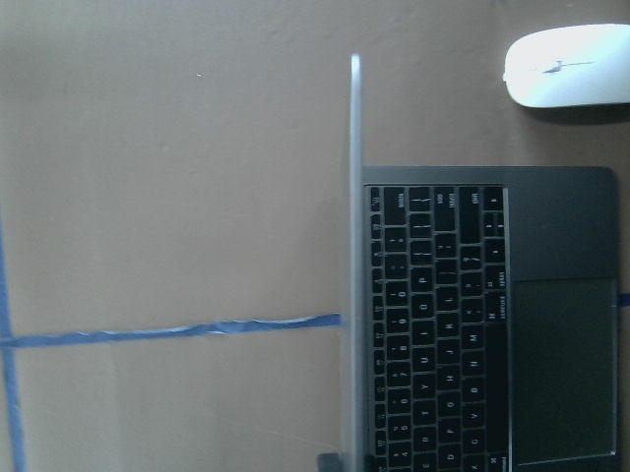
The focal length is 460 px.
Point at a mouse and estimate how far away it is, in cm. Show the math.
Location: (567, 66)
Edges: (565, 26), (569, 106)
Size in pixels = √((569 - 565)² + (106 - 26)²) = 80 px
Real size ≈ 5.9 cm
Depth = focal length · real size / size in pixels = 460 · 5.9 / 80 = 33.9 cm
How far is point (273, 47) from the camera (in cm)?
34.9
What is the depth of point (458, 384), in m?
0.314
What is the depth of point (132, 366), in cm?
35.1
